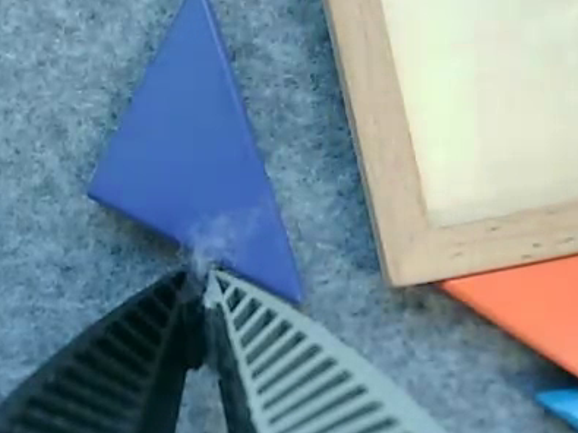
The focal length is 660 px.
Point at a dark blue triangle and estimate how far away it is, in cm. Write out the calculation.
Location: (196, 163)
Endpoints: (88, 194), (253, 139)
Size in the image = sqrt((253 - 88)^2 + (194 - 139)^2) = 174 px
Actual size: about 3.2 cm
Depth = focal length * actual size / size in the image = 660 * 3.2 / 174 = 12.1 cm
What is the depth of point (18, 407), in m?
0.086
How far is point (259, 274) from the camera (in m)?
0.120
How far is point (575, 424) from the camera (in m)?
0.115
